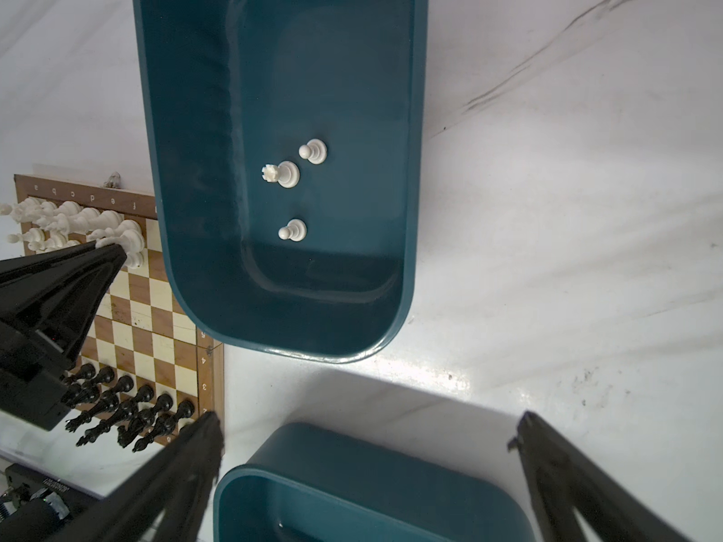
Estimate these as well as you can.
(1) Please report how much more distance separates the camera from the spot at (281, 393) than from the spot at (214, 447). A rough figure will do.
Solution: The gap is 187 mm.
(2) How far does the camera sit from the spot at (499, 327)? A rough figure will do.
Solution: Estimated at 210 mm.
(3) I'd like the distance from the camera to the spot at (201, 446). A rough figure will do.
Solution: Somewhere near 88 mm.
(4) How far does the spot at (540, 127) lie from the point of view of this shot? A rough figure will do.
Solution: It's roughly 176 mm from the lens.
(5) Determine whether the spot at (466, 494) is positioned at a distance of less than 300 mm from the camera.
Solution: Yes.
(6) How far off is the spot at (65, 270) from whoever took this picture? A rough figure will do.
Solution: I'd estimate 198 mm.
